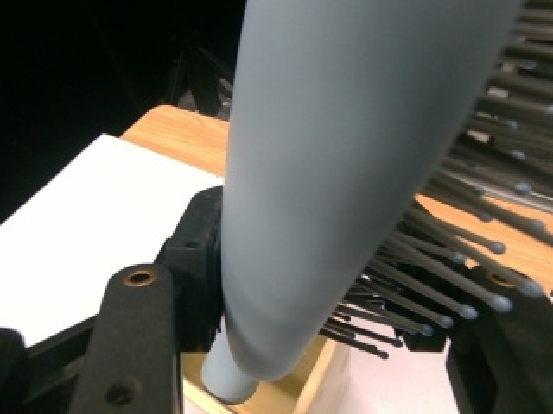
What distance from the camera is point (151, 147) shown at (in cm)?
49.9

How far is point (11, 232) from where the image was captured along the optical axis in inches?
16.31

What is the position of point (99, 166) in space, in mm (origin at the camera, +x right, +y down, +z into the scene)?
(-220, -51, 461)

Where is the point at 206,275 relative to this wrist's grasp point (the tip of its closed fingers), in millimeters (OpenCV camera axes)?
(-21, 8, -34)

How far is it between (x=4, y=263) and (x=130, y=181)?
0.504ft

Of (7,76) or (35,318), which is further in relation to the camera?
(7,76)

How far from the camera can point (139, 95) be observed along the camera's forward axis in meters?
1.333

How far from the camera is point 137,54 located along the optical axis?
50.01 inches

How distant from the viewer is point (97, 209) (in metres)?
0.415

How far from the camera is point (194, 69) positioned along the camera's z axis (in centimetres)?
139.7

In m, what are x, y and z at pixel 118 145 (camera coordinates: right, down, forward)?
(-0.205, -0.079, 0.481)

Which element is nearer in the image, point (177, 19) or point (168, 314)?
point (168, 314)

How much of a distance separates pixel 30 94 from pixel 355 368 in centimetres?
109.6

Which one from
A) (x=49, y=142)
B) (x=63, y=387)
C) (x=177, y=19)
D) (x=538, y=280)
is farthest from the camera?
(x=177, y=19)

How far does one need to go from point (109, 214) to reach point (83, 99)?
90.6cm

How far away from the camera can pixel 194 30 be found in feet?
4.367

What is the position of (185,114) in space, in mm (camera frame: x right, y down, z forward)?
(-131, -133, 537)

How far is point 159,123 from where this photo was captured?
0.531 metres

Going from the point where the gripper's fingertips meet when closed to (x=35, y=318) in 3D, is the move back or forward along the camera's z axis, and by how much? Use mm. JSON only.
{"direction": "forward", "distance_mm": 228}

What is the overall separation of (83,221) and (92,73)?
0.916 meters

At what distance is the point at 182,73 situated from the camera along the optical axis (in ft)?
4.638

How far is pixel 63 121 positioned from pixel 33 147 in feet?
0.381

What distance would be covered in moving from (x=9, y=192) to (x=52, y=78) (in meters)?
0.339

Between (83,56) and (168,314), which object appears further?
(83,56)

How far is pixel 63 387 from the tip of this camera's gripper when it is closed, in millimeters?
70

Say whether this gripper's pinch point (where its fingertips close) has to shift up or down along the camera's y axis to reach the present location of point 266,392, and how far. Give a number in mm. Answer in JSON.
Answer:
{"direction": "down", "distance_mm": 125}

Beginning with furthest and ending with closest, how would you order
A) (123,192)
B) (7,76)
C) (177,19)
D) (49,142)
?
1. (177,19)
2. (49,142)
3. (7,76)
4. (123,192)
